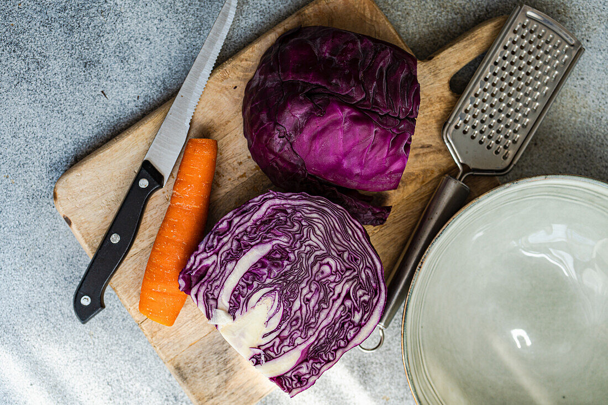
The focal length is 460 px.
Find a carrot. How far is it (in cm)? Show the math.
Location: (179, 232)
Edges: (153, 320), (206, 139)
Apparent size = √((206 - 153)² + (320 - 139)²) = 189 px
Physical size ≈ 13.0 cm
Depth = focal length · physical size / apparent size = 460 · 13.0 / 189 = 31.6 cm
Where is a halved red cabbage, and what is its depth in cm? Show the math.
Location: (288, 284)
Edges: (210, 233), (366, 337)
Apparent size = √((366 - 210)² + (337 - 233)²) = 187 px
Physical size ≈ 12.3 cm
Depth = focal length · physical size / apparent size = 460 · 12.3 / 187 = 30.3 cm
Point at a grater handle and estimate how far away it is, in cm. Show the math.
Location: (422, 241)
Edges: (378, 325), (456, 180)
Apparent size = √((456 - 378)² + (325 - 180)²) = 165 px
Physical size ≈ 11.5 cm
Depth = focal length · physical size / apparent size = 460 · 11.5 / 165 = 32.1 cm
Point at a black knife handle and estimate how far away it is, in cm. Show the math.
Location: (115, 243)
Edges: (78, 317), (152, 165)
Apparent size = √((152 - 78)² + (317 - 165)²) = 169 px
Physical size ≈ 11.6 cm
Depth = focal length · physical size / apparent size = 460 · 11.6 / 169 = 31.6 cm
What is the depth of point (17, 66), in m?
0.347
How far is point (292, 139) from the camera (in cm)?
28.9
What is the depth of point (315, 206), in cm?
30.3
